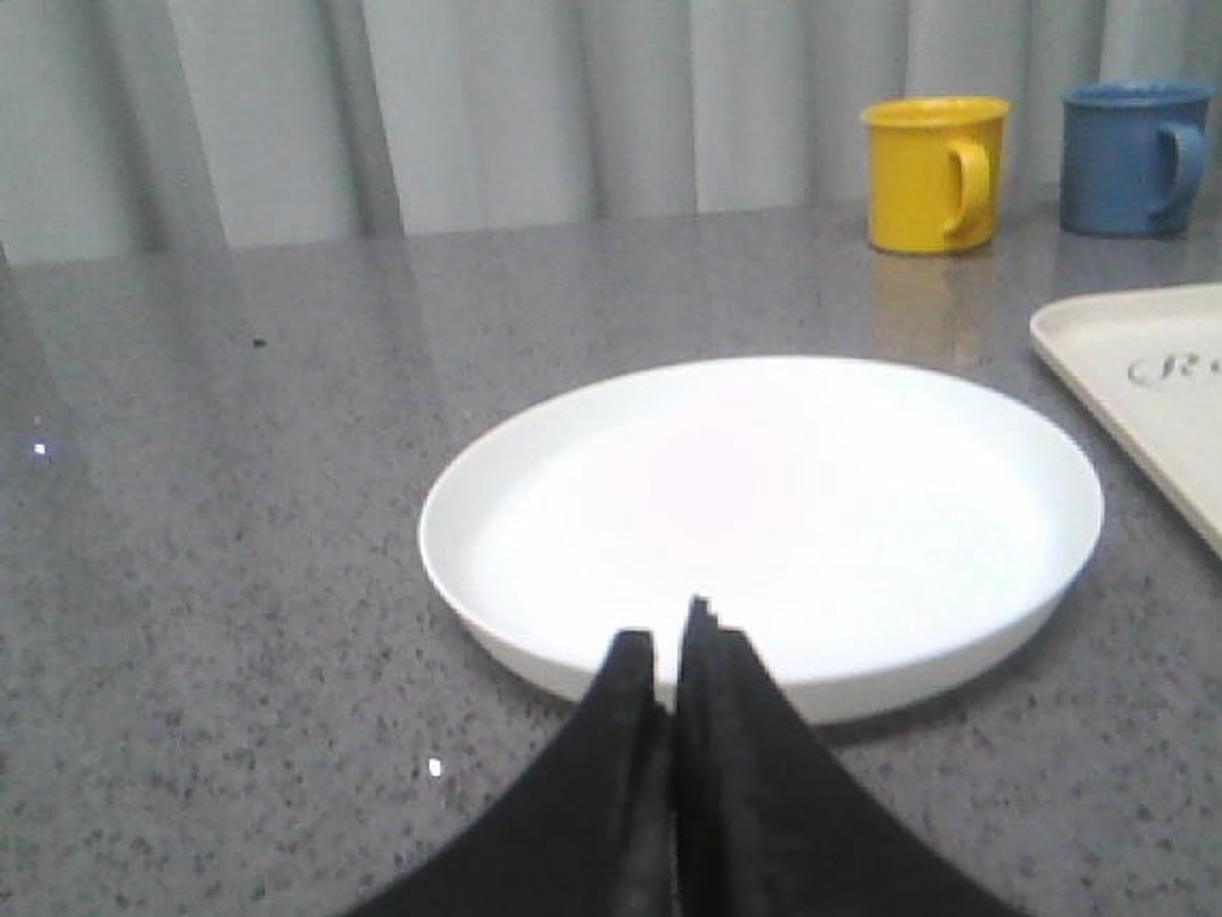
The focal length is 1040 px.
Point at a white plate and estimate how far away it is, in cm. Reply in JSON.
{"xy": [759, 516], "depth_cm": 31.3}
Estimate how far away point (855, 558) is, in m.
0.28
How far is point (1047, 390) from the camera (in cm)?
38.3
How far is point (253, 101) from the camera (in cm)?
66.8
